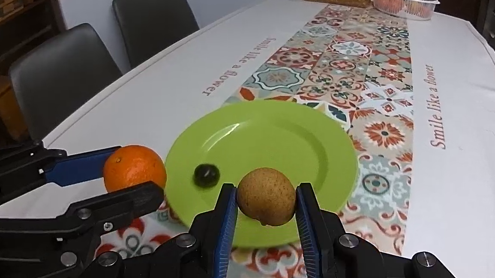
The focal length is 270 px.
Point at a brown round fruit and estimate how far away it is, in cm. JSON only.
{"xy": [266, 196], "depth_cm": 10.6}
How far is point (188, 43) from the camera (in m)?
0.66
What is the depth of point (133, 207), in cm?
11.4
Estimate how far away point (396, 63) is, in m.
0.50
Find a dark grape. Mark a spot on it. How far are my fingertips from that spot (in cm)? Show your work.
Where the fingertips would meet: pixel (268, 192), depth ≈ 12.9 cm
Dark grape: pixel (206, 175), depth ≈ 26.9 cm
Ahead = object depth - fingertip depth = 26.9 - 12.9 = 14.0 cm
Right of the fingertips ≈ -6.4 cm
Down from the fingertips ≈ 2.2 cm
Distance = sqrt(ahead^2 + right^2 + down^2) = sqrt(14.0^2 + (-6.4)^2 + 2.2^2) = 15.5 cm
